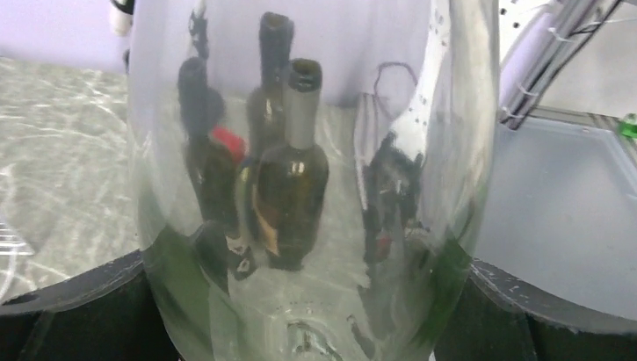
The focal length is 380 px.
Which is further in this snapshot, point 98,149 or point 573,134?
point 573,134

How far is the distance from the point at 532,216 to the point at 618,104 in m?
0.45

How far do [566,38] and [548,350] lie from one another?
688mm

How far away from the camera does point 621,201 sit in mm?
651

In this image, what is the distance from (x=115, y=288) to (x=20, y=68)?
78.4cm

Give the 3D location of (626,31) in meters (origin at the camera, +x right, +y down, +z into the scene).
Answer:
(0.589, -0.286, 0.708)

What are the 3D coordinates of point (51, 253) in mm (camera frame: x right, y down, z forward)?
(-323, 88, 461)

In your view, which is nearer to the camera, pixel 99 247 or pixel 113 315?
pixel 113 315

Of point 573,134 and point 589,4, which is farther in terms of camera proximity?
point 573,134

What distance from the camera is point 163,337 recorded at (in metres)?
0.11

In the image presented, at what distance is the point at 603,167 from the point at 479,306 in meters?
0.80

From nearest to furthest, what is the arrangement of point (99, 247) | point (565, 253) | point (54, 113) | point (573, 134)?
point (99, 247), point (565, 253), point (54, 113), point (573, 134)

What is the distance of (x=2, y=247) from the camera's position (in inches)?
18.03

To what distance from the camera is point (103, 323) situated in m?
0.08

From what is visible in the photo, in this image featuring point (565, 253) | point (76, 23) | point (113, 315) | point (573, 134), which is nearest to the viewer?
point (113, 315)

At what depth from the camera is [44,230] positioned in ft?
1.57

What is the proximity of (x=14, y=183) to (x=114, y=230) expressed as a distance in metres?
0.16

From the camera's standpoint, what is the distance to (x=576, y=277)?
52.9 cm

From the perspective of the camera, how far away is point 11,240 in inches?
18.34

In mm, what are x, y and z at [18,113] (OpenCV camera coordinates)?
(-467, -104, 602)

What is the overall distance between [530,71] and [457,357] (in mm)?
693

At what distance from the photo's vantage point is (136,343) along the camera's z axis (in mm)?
92

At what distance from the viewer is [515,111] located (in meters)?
0.72
